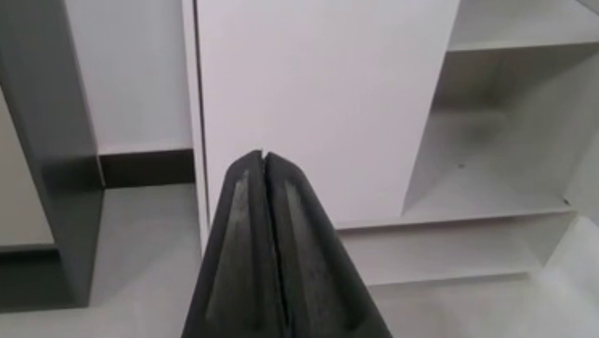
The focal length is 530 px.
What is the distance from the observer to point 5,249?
436 millimetres

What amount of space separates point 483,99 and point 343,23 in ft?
1.102

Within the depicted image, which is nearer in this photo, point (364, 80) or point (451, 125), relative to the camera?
point (364, 80)

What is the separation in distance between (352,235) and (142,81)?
289 mm

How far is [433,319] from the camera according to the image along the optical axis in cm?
55.4

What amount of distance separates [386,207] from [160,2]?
299mm

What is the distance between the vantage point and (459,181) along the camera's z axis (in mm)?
554

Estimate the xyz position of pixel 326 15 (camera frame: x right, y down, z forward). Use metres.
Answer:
(0.016, -0.101, 0.360)

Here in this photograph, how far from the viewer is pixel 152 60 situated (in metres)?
0.562

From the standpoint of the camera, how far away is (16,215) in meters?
0.414

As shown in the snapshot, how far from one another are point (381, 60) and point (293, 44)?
0.067 metres

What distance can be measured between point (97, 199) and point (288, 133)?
0.956 ft

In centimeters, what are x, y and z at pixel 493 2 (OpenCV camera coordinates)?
(17.4, -15.2, 52.3)

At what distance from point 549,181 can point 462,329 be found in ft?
0.552

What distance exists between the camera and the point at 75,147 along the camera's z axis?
1.676 feet

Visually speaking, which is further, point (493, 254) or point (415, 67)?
point (493, 254)

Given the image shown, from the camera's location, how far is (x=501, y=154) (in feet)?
1.928

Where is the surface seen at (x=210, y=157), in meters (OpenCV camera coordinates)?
(-0.071, -0.009, 0.416)

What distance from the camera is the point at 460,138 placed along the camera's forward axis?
604 mm

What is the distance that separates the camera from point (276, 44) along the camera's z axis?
0.365 meters

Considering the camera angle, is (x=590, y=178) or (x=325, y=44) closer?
(x=325, y=44)
